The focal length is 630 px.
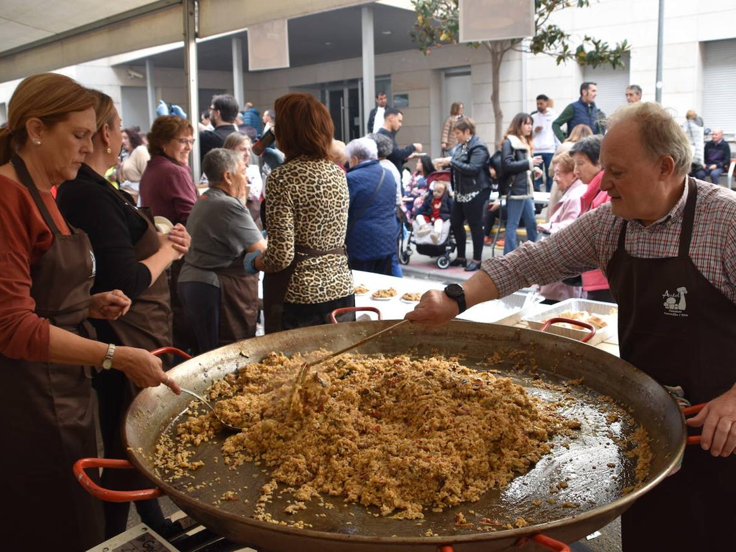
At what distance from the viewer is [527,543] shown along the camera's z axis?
1.16 meters

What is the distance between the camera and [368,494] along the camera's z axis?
1.42 metres

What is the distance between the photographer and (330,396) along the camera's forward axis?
6.02 feet

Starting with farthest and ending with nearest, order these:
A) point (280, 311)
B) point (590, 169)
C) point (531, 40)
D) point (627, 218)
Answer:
point (531, 40) → point (590, 169) → point (280, 311) → point (627, 218)

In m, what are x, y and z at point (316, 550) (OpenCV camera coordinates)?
(-0.10, 0.51, 1.17)

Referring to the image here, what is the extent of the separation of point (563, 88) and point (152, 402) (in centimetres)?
1135

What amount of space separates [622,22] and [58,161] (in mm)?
11168

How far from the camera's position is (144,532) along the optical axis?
1604 millimetres

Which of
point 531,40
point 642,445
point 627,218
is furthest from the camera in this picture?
point 531,40

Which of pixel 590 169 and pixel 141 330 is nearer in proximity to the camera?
pixel 141 330

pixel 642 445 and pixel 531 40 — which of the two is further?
pixel 531 40

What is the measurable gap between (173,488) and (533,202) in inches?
291

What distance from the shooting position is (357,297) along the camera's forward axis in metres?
4.09

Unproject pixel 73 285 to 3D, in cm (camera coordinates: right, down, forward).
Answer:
(-93, 3, 198)

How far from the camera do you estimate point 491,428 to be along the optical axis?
5.38 ft

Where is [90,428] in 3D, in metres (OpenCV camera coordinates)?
(-0.93, 0.51, 2.10)

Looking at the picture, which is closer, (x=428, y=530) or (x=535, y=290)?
(x=428, y=530)

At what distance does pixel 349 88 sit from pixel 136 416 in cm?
1428

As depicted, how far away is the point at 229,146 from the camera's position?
523 cm

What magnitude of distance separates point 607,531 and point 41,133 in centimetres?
295

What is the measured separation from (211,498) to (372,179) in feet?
12.6

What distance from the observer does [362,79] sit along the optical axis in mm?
14632

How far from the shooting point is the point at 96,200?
232 cm
